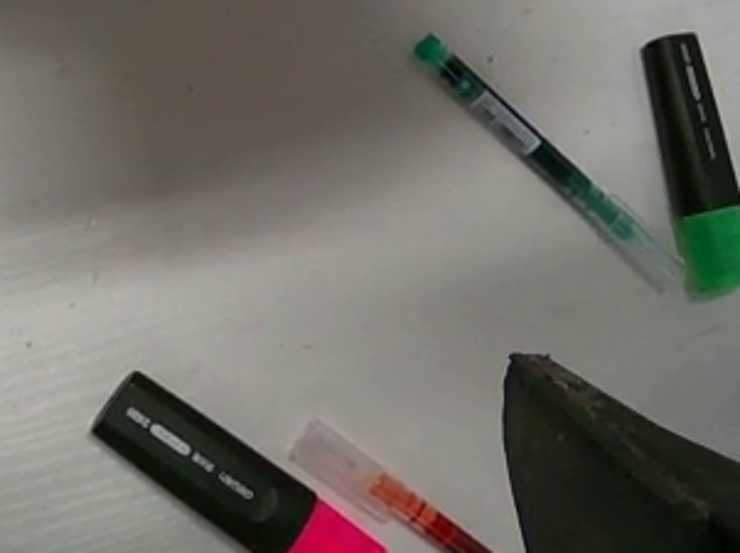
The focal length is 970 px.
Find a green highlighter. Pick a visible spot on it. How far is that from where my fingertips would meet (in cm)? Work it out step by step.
Where the fingertips would meet: pixel (229, 373), depth ≈ 14.9 cm
Green highlighter: pixel (701, 175), depth ≈ 38.1 cm
Ahead = object depth − fingertip depth = 38.1 − 14.9 = 23.2 cm
Right of the fingertips ≈ 17.9 cm
Down from the fingertips ≈ -5.2 cm
Straight-line distance = √(ahead² + right² + down²) = √(23.2² + 17.9² + (-5.2)²) = 29.8 cm
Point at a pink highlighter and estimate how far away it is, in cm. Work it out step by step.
Location: (148, 426)
Edges: (216, 527), (266, 460)
Size in the image = √((266 − 216)² + (527 − 460)²) = 84 px
Physical size ≈ 2.6 cm
Depth = focal length × physical size / size in the image = 970 × 2.6 / 84 = 30.0 cm
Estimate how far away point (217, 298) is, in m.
0.32
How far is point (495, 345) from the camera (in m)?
0.36
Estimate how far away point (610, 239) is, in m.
0.38
